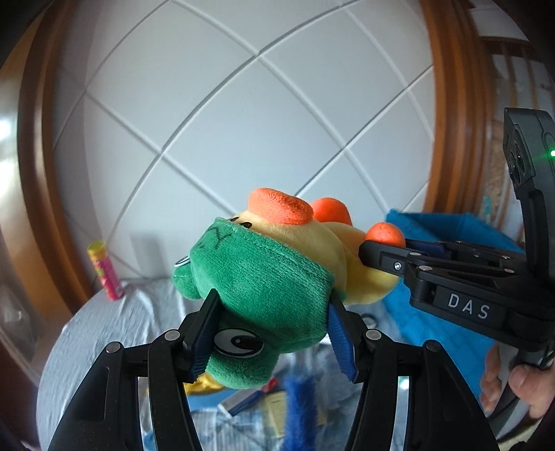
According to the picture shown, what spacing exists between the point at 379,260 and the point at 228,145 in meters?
0.580

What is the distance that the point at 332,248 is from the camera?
0.408 ft

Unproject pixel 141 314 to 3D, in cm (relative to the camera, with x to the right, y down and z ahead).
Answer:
(-41.0, 24.2, 54.4)

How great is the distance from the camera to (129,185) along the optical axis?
565 millimetres

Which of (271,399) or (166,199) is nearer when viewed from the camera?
(271,399)

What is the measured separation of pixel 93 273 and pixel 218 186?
645 mm

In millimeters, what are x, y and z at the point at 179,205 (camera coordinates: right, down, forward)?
(-303, -102, 637)

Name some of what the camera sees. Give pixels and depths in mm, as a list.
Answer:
- plush toy [278, 274]: 103 mm
- pale striped cloth [104, 322]: 482 mm

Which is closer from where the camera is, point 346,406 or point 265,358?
point 265,358

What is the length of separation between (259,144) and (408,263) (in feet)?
1.949

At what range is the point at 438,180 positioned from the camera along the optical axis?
67.6cm

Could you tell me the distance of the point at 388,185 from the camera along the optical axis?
76.6 centimetres

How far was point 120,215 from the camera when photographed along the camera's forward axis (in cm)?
59.7

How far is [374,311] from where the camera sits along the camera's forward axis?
0.581 m

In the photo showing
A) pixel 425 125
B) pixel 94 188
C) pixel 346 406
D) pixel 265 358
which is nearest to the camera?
pixel 265 358

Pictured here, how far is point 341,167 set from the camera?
69.5cm

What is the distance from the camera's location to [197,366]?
6.5cm

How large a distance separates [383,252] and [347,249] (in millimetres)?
29
